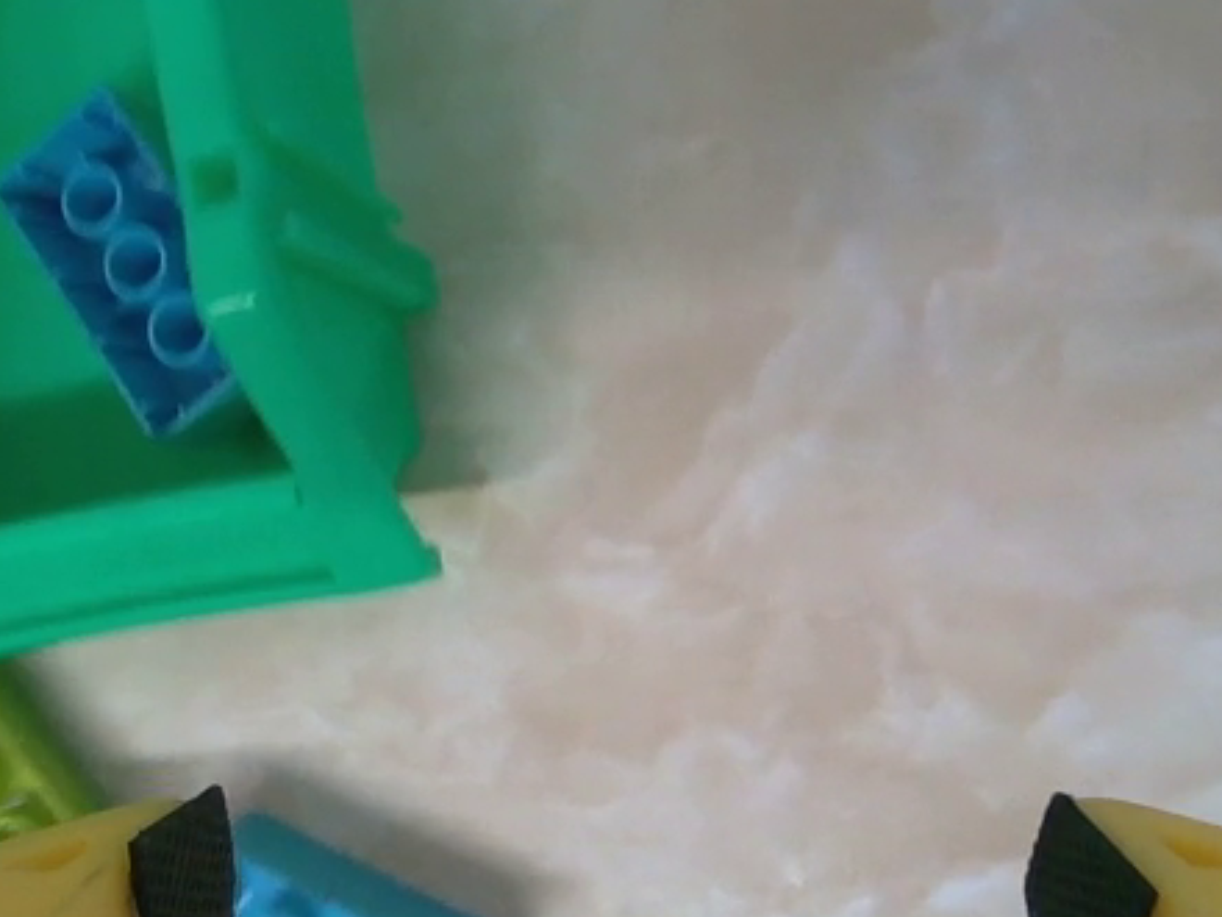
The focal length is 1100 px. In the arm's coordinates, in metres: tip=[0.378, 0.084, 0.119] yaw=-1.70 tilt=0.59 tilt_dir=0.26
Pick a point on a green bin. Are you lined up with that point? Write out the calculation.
Green bin: pixel (256, 290)
Where the gripper would land: (772, 687)
Offset right in the picture: about -0.057 m
Offset up in the picture: about 0.060 m
Picture right, in the arm's axes = (cos(yaw), sin(yaw)) = (cos(-1.70), sin(-1.70)) = (-0.129, -0.992)
Picture up, in the arm's axes = (-sin(yaw), cos(yaw)) = (0.992, -0.129)
Move = offset right * picture right + offset up * picture up = -0.057 * (-0.129, -0.992) + 0.060 * (0.992, -0.129) = (0.067, 0.049) m
New position = tip + move = (0.378, 0.084) + (0.067, 0.049) = (0.445, 0.133) m
Distance to move = sqrt(0.067^2 + 0.049^2) = 0.083 m
Lined up (within 0.02 m)? 0.083 >= 0.02, so no
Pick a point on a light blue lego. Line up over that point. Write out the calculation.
Light blue lego: pixel (131, 262)
Where the gripper would land: (772, 687)
Offset right in the picture: about -0.115 m
Offset up in the picture: about 0.080 m
Picture right, in the arm's axes = (cos(yaw), sin(yaw)) = (cos(-1.70), sin(-1.70)) = (-0.129, -0.992)
Picture up, in the arm's axes = (-sin(yaw), cos(yaw)) = (0.992, -0.129)
Move = offset right * picture right + offset up * picture up = -0.115 * (-0.129, -0.992) + 0.080 * (0.992, -0.129) = (0.094, 0.104) m
New position = tip + move = (0.378, 0.084) + (0.094, 0.104) = (0.472, 0.188) m
Distance to move = sqrt(0.094^2 + 0.104^2) = 0.140 m
Already lined up (within 0.02 m)? 0.140 >= 0.02, so no
